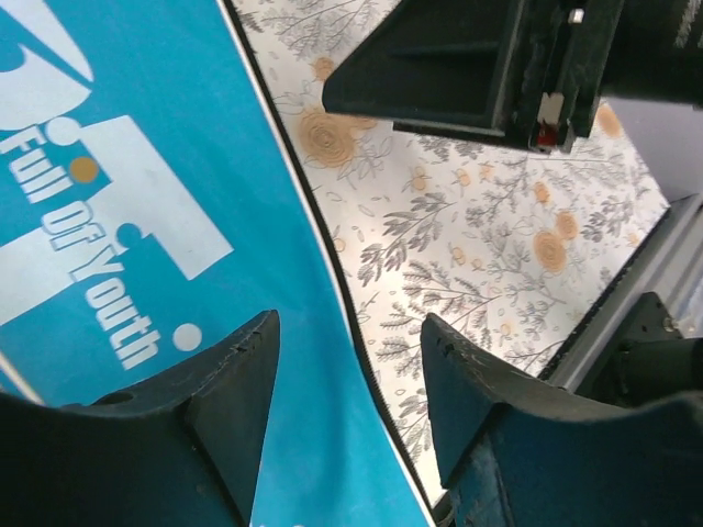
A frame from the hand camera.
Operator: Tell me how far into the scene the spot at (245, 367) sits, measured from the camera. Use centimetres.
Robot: approximately 10.4 centimetres
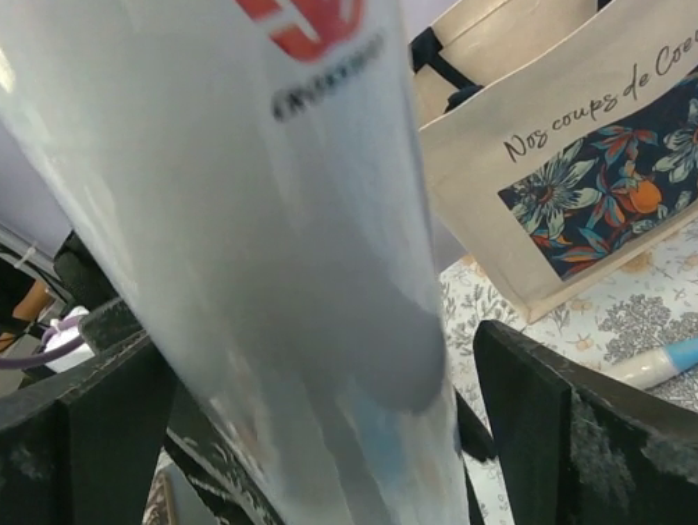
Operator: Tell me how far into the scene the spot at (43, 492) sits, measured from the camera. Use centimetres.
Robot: approximately 8.0 centimetres
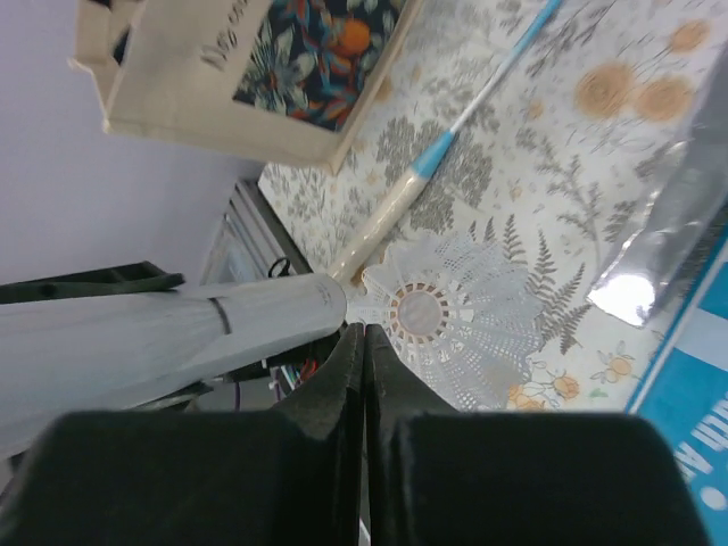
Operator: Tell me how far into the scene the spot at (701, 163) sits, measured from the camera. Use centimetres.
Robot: approximately 23.7 centimetres
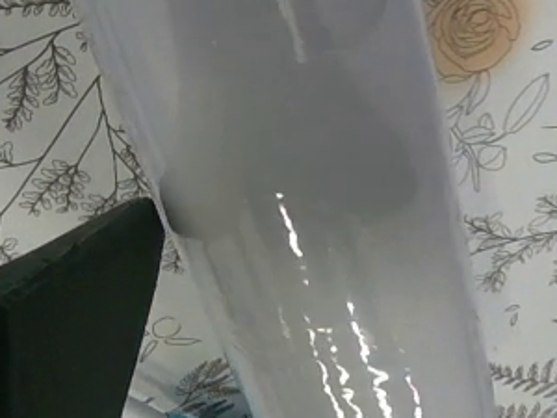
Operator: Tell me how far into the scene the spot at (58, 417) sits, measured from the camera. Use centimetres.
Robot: approximately 11.1 centimetres
